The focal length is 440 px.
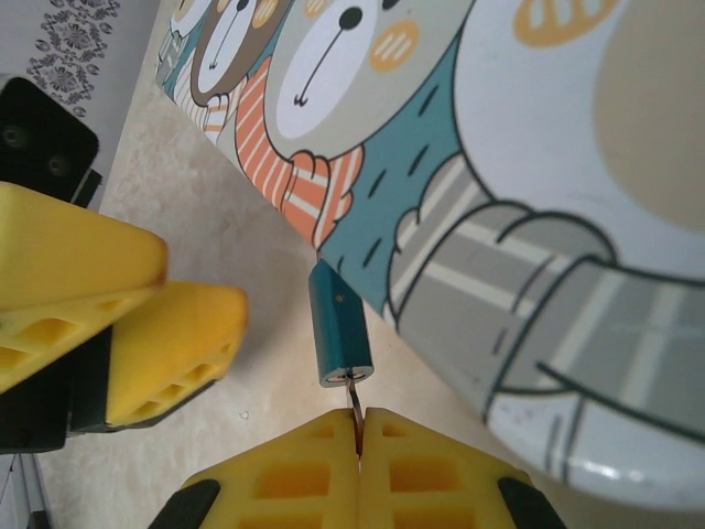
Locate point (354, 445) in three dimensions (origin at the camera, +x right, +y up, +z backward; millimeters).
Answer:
(0, -30, -74)

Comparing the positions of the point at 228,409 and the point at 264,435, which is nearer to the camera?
the point at 264,435

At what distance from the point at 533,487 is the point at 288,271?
0.143 m

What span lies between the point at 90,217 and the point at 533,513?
111 millimetres

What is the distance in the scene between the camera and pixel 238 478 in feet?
0.211

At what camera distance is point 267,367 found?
18.5 cm

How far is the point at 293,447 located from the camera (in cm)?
7.3

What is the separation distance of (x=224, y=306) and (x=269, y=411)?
53mm

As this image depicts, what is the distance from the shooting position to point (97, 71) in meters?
0.571

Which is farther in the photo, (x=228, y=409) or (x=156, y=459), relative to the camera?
(x=156, y=459)

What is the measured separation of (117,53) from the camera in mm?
581

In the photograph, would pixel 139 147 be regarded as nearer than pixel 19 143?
No

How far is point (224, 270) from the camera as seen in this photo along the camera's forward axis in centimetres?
23.7

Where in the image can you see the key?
(355, 395)

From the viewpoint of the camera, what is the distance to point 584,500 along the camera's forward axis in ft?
0.294

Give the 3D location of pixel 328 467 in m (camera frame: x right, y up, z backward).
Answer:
(-0.004, -0.031, -0.068)

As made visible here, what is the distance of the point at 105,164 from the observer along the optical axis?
583 mm

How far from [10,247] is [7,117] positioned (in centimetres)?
9.0
